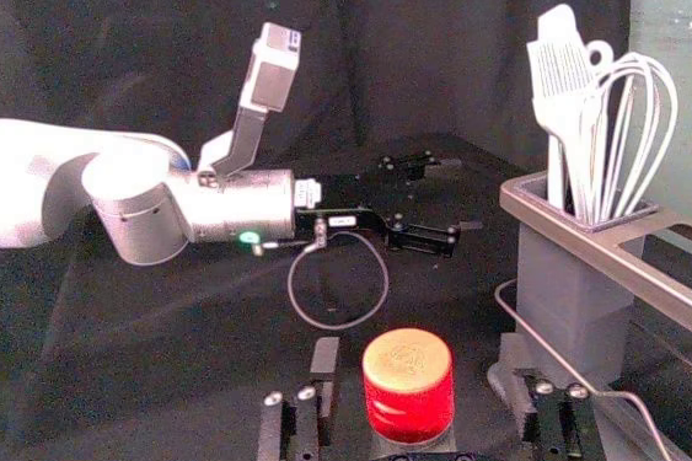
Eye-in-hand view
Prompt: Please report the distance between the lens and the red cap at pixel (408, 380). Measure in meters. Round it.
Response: approx. 0.15 m

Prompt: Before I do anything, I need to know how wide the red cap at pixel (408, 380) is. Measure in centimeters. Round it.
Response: approx. 3 cm

